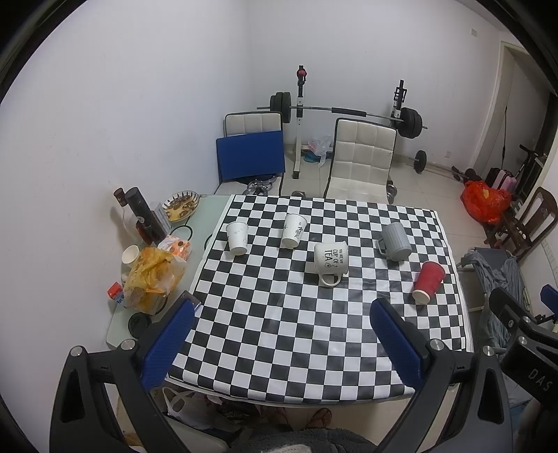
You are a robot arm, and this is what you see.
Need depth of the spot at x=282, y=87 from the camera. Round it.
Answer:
Around 187 centimeters.
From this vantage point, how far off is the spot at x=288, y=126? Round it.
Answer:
Around 223 centimeters.
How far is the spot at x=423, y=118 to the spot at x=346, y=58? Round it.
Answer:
Around 115 centimeters.
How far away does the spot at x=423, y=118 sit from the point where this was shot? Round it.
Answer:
Around 183 centimeters.
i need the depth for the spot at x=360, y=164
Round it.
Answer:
Around 129 centimeters.
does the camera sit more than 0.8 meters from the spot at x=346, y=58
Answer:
Yes.
